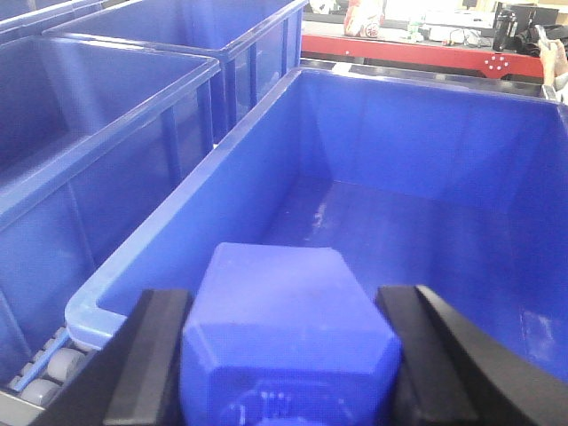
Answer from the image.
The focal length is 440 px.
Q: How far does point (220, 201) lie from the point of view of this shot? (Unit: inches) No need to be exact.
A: 17 inches
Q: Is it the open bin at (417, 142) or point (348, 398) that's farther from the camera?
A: the open bin at (417, 142)
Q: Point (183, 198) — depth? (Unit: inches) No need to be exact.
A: 14 inches
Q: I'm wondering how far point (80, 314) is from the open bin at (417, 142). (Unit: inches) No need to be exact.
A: 19 inches
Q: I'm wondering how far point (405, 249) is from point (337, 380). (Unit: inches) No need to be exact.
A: 20 inches
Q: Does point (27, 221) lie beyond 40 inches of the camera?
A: no
